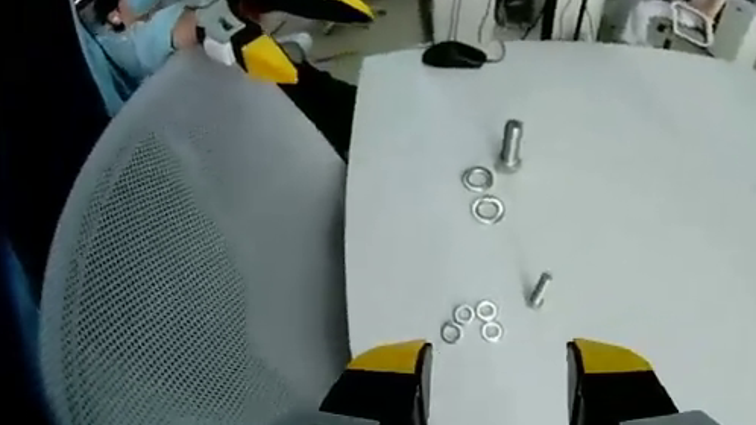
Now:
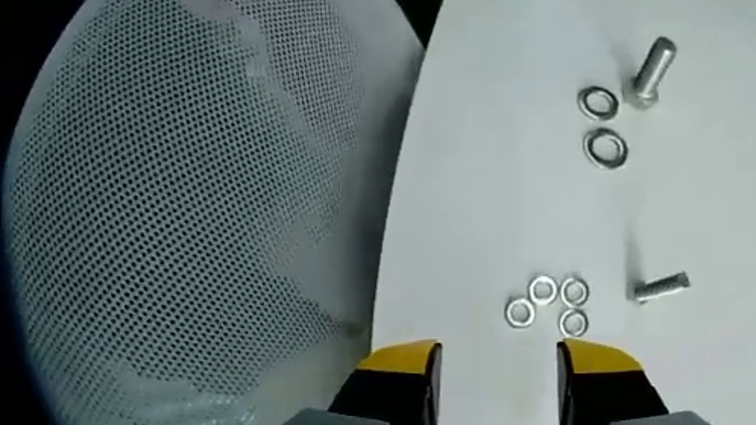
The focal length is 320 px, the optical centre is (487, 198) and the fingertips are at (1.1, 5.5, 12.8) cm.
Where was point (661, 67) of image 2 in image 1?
[515, 142]
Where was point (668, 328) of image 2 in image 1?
[567, 320]
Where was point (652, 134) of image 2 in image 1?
[522, 189]
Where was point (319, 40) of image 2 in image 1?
[268, 166]
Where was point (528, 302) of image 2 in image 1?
[456, 324]
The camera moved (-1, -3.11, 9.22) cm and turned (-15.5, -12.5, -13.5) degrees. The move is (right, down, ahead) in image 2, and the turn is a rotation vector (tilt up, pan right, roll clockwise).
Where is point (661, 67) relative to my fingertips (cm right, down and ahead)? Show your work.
Match in image 1: (515, 142)
Lens distortion: too large to triangulate
Depth ≈ 20.3 cm
Right of the camera ≈ 13.3 cm
Down from the camera ≈ -10.0 cm
From the fingertips = (right, down, depth) - fingertips = (13.3, -10.0, 20.3) - (1.1, 5.5, 12.8) = (12.2, -15.5, 7.5) cm
Between the fingers? no
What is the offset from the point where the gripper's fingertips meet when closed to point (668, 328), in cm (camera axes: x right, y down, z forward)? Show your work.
Match in image 1: (567, 320)
Lens distortion: too large to triangulate
Depth ≈ 18.0 cm
Right of the camera ≈ 12.4 cm
Down from the camera ≈ 8.9 cm
From the fingertips = (right, down, depth) - fingertips = (12.4, 8.9, 18.0) - (1.1, 5.5, 12.8) = (11.3, 3.4, 5.2) cm
Between the fingers? no
